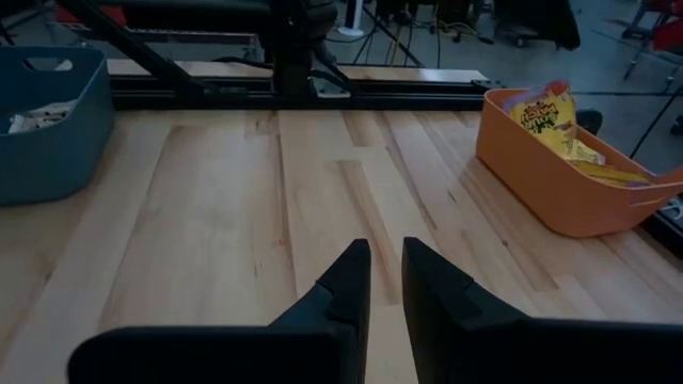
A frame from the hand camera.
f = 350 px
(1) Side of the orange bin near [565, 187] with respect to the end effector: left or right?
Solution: right
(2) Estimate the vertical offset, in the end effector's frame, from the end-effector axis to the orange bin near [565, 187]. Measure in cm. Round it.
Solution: down by 5
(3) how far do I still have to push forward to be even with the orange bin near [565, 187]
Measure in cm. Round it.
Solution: 21
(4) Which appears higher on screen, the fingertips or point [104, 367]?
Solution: the fingertips
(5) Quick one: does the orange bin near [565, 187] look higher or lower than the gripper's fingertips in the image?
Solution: higher
